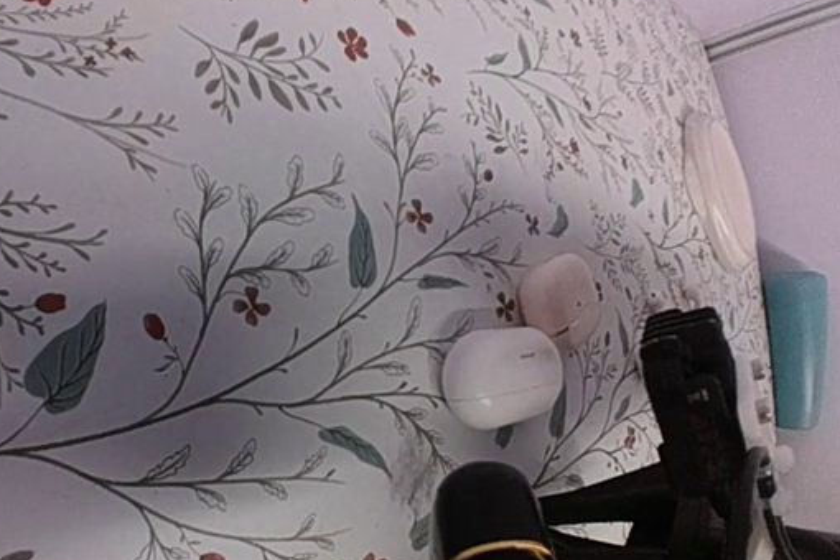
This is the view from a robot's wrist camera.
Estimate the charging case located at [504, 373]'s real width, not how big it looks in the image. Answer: Close to 3.7 centimetres.
